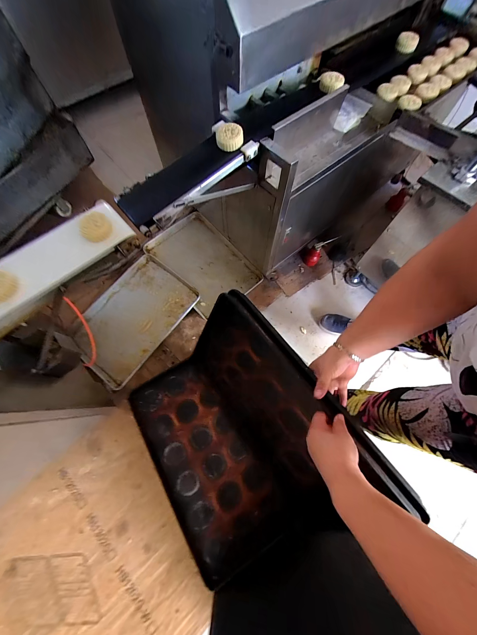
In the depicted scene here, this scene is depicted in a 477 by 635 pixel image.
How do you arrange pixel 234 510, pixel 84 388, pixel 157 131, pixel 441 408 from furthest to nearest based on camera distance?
pixel 157 131
pixel 84 388
pixel 234 510
pixel 441 408

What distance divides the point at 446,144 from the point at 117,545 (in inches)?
72.34

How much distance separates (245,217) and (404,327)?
76.5 cm

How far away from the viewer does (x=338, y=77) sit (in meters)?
0.705

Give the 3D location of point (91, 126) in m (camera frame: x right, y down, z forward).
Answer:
(-0.999, -1.294, 1.541)

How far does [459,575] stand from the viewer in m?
0.229

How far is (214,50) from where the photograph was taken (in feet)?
1.776

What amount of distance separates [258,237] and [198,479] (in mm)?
936

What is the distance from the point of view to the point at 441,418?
1.602 feet

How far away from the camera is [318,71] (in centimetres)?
84.7

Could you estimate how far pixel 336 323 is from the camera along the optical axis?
115.1 cm

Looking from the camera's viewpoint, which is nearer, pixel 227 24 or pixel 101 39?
pixel 227 24

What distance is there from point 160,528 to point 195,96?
1.913 meters

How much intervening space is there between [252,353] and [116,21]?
1.302 metres

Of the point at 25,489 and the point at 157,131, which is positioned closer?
the point at 25,489

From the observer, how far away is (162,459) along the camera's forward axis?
0.728m

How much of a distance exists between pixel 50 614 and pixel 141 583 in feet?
1.037

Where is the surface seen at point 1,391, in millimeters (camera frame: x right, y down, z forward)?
(-549, 171, 526)

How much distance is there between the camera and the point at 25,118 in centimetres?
107.1

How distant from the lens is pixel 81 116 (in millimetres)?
1473

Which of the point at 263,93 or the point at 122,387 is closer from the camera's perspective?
the point at 263,93

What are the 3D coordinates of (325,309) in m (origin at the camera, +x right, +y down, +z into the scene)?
(0.466, -0.042, 1.221)

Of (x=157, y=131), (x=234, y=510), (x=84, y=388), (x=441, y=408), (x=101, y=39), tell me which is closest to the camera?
(x=441, y=408)
